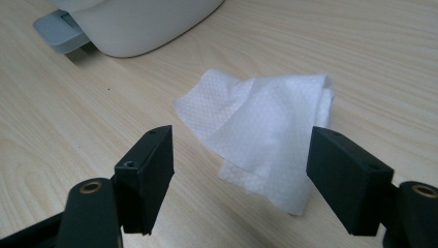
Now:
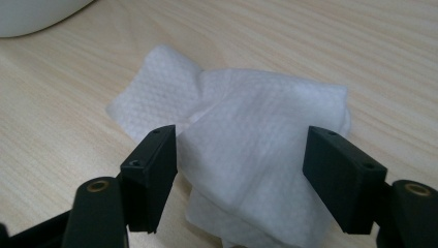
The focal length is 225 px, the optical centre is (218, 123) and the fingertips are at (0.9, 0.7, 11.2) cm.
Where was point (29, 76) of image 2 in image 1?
[136, 77]
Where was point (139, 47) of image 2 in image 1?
[204, 61]
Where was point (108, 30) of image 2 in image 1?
[185, 52]
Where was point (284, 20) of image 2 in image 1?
[300, 45]
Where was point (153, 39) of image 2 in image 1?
[213, 57]
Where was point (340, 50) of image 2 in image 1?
[339, 61]
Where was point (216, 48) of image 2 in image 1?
[253, 61]
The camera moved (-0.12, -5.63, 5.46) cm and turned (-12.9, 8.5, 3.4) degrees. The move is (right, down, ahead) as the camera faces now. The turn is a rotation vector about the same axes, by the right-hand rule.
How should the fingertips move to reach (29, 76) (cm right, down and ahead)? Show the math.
In image 1: (136, 77)
Lens distortion: small
Corrected for the turn = (136, 77) rotated by (12.9, -8.5, -3.4) degrees = (83, 22)
Parallax in x = 83 - 29 = 54 px
Pixels from centre = 83 - 218 = -135 px
Depth = (focal length * move right - pixels from centre * move ahead) / parallax = (225 * (-0.12) - (-135) * 5.46) / 54 = (-27 - (-737.1)) / 54 = 710.1 / 54 = 13.2 cm
Right of the camera = (x - centre x) * depth / focal length = (29 - 218) * 13.2 / 225 = -11.1 cm
Down from the camera = (y - centre y) * depth / focal length = (76 - 123) * 13.2 / 225 = -2.8 cm
Offset = (right, down, depth) - fingertips = (-11.1, -2.8, 13.2) - (0.9, 0.7, 11.2) = (-12.0, -3.5, 2.0) cm
Between the fingers? no
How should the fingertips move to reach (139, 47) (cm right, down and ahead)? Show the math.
In image 1: (204, 61)
Lens distortion: small
Corrected for the turn = (204, 61) rotated by (12.9, -8.5, -3.4) degrees = (161, 2)
Parallax in y = 2 - 47 = -45 px
Pixels from centre = 2 - 123 = -121 px
Depth = (focal length * move down - pixels from centre * move ahead) / parallax = (225 * (-5.63) - (-121) * 5.46) / (-45) = (-1266.75 - (-660.66)) / (-45) = -606.09 / (-45) = 13.5 cm
Right of the camera = (x - centre x) * depth / focal length = (139 - 218) * 13.5 / 225 = -4.7 cm
Down from the camera = (y - centre y) * depth / focal length = (47 - 123) * 13.5 / 225 = -4.6 cm
Offset = (right, down, depth) - fingertips = (-4.7, -4.6, 13.5) - (0.9, 0.7, 11.2) = (-5.6, -5.3, 2.3) cm
Between the fingers? no
